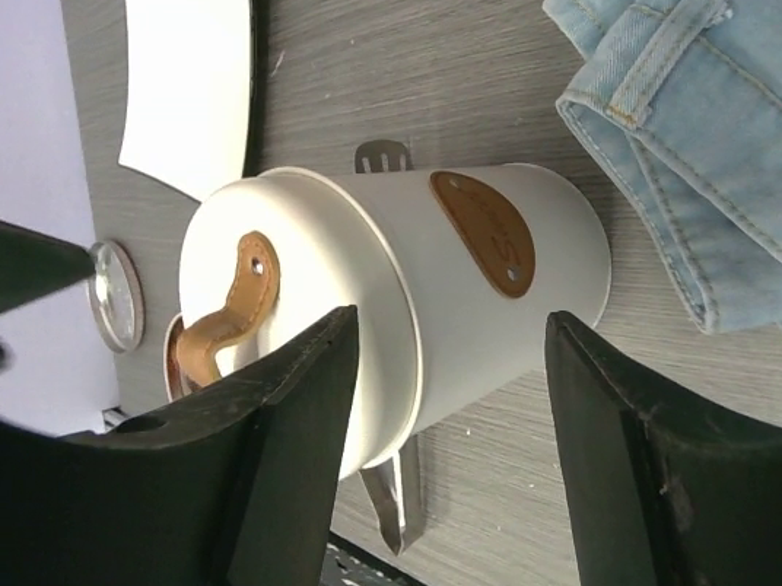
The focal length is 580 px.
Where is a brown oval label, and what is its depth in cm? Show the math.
Location: (493, 232)
Endpoints: (459, 174), (529, 288)
Size in pixels = sqrt((529 - 459)^2 + (288 - 174)^2) = 134 px
Physical size: about 5.3 cm
Distance = focal length * physical size / size in pixels = 580 * 5.3 / 134 = 22.9 cm
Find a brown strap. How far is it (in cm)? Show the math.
Location: (231, 325)
Endpoints: (190, 377), (272, 248)
Size in pixels = sqrt((272 - 190)^2 + (377 - 248)^2) = 153 px
Physical size: about 4.7 cm
Distance = focal length * physical size / size in pixels = 580 * 4.7 / 153 = 17.8 cm
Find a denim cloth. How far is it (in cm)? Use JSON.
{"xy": [750, 94], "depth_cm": 20.1}
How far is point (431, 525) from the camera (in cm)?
39.0
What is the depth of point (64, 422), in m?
0.75
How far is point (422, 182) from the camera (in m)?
0.21
